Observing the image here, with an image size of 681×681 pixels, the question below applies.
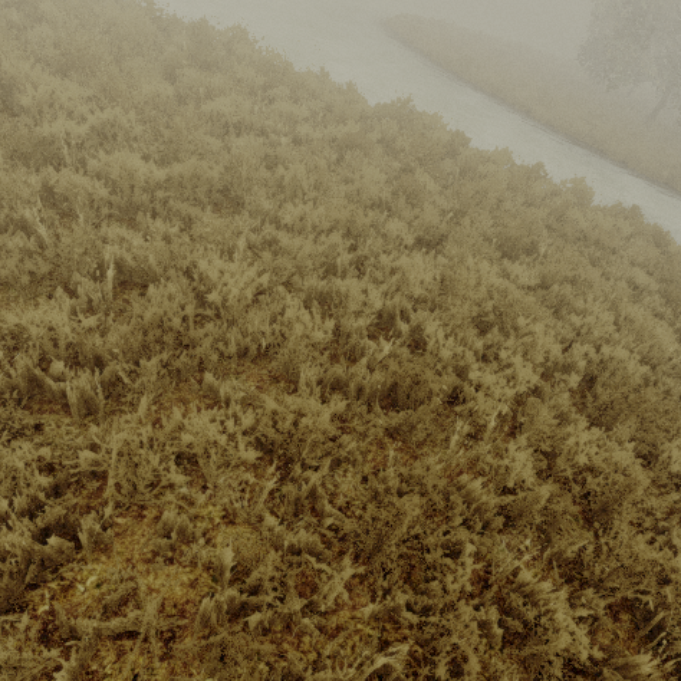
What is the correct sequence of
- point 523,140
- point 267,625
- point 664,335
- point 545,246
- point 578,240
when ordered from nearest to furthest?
1. point 267,625
2. point 664,335
3. point 545,246
4. point 578,240
5. point 523,140

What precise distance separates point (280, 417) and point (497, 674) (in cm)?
220

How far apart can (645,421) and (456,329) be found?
2.23 metres

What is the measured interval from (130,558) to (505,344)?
164 inches

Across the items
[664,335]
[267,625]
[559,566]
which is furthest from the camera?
[664,335]

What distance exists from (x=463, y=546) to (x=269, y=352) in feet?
7.64

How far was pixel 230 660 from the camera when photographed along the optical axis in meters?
2.55

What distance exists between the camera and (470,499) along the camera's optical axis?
3.59m

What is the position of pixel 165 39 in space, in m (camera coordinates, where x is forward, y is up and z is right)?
(10.19, 6.23, -3.56)

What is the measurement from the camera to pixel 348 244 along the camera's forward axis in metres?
5.74

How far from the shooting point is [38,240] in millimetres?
4734

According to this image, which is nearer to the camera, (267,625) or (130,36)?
(267,625)

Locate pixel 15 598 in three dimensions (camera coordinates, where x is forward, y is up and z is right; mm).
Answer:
(2553, -1370, -1706)

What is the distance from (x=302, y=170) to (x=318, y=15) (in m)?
19.3

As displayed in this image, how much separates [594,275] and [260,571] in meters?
6.33

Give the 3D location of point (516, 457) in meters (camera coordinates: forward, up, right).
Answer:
(3.65, -0.97, 1.46)

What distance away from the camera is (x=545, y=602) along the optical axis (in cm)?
297

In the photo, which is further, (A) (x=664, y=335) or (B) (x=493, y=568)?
(A) (x=664, y=335)

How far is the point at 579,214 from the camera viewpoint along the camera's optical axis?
27.4ft

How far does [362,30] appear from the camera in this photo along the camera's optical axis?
21.4 meters

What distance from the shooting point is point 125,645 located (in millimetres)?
2556

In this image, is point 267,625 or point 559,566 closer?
point 267,625

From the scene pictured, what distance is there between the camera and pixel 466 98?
1727cm
